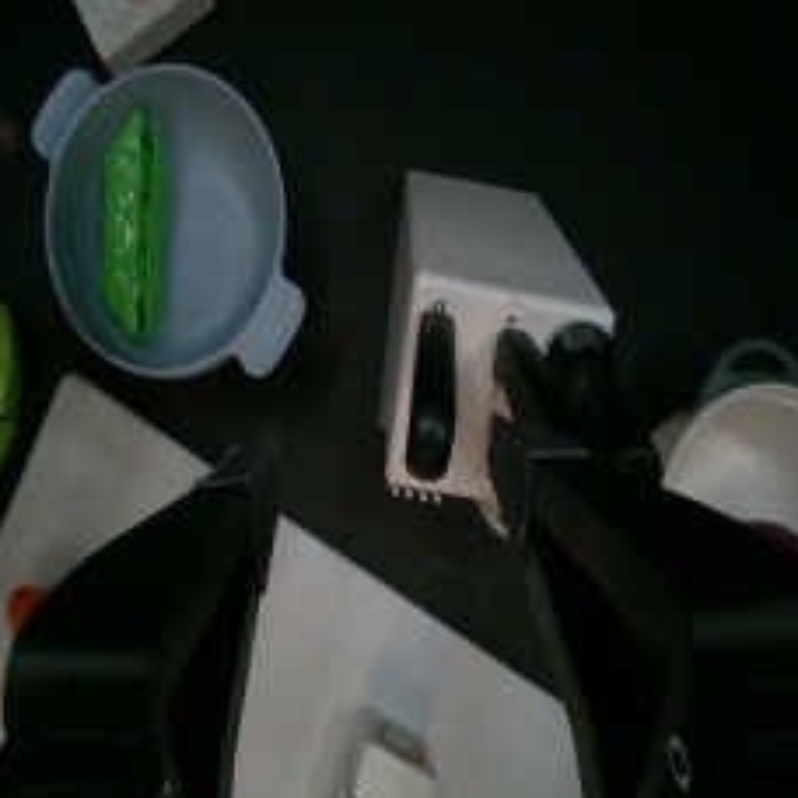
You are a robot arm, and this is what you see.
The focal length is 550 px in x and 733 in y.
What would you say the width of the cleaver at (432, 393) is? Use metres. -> 0.011 metres
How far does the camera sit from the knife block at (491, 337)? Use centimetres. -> 19.5 centimetres
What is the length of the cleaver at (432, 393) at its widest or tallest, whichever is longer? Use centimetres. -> 5.4 centimetres
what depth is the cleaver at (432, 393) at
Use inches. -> 6.1 inches
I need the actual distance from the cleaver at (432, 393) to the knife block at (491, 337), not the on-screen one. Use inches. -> 2.0 inches
